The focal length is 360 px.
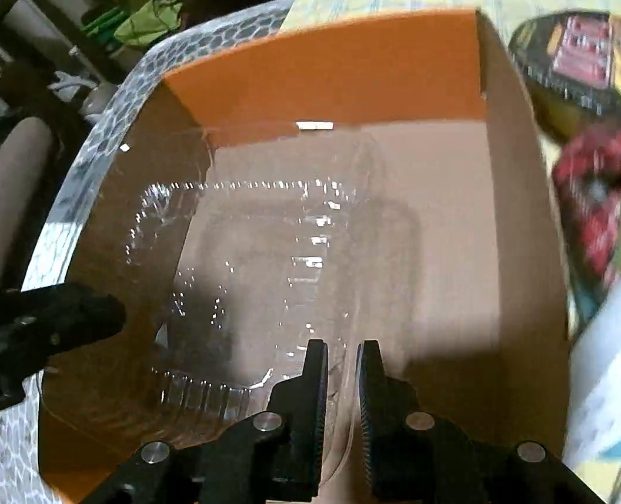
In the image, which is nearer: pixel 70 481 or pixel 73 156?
pixel 70 481

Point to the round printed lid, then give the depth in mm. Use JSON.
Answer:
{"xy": [619, 63], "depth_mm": 147}

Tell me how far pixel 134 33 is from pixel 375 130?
1342 mm

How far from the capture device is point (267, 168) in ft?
0.922

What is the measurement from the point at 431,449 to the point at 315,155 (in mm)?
234

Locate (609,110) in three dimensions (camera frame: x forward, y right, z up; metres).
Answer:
(0.133, 0.156, 0.077)

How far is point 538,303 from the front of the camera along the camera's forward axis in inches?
4.67

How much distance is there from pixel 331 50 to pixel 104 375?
0.258m

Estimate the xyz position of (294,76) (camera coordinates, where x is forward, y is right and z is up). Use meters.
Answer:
(0.232, -0.013, 0.122)

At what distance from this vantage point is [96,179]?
0.404 metres

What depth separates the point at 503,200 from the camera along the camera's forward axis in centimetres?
18.1

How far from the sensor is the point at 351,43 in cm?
20.0

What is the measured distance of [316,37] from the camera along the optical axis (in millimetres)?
201

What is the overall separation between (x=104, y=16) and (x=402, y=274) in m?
1.727

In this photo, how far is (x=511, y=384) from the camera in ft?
0.479

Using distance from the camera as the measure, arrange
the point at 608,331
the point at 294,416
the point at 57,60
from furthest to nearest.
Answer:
the point at 57,60 > the point at 608,331 > the point at 294,416

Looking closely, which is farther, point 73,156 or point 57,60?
point 57,60

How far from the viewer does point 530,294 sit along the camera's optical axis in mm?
129
